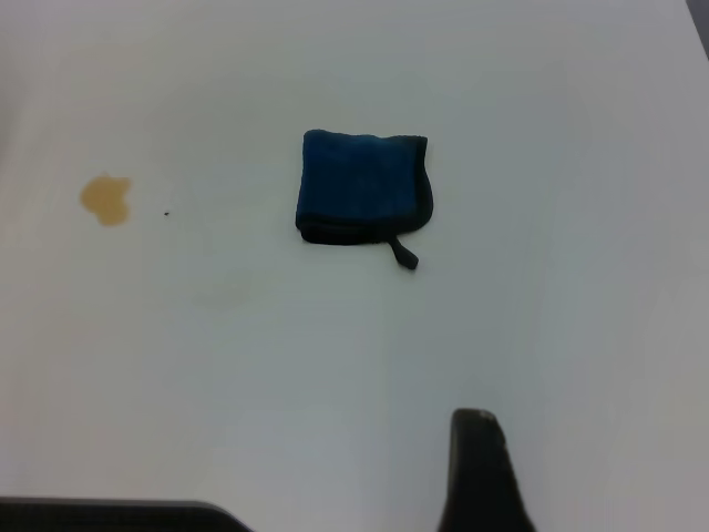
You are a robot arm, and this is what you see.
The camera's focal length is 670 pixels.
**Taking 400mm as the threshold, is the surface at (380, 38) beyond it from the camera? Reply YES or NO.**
YES

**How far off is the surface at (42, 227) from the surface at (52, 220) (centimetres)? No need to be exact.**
about 1cm

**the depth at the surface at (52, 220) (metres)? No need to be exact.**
about 0.59m

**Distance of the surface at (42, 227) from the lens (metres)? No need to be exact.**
about 0.58m

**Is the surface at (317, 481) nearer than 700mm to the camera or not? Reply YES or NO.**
YES

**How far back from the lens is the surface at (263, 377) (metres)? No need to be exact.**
about 0.51m

